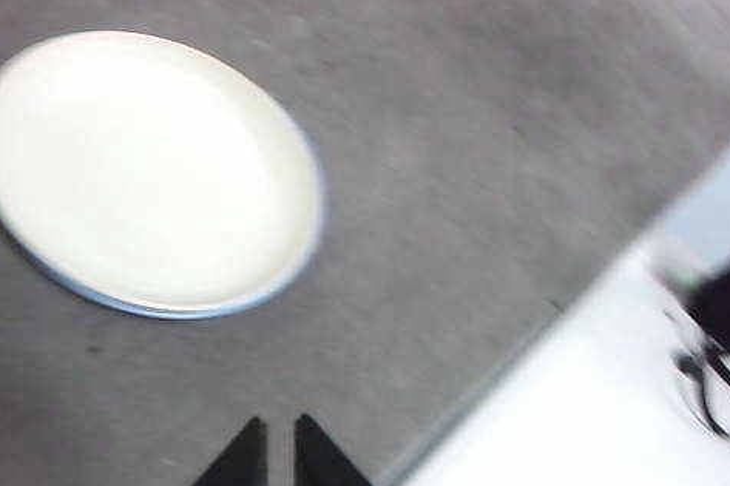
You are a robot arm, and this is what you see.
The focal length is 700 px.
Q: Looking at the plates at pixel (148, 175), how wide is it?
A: about 22.1 centimeters
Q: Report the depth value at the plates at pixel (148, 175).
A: about 44.4 centimeters
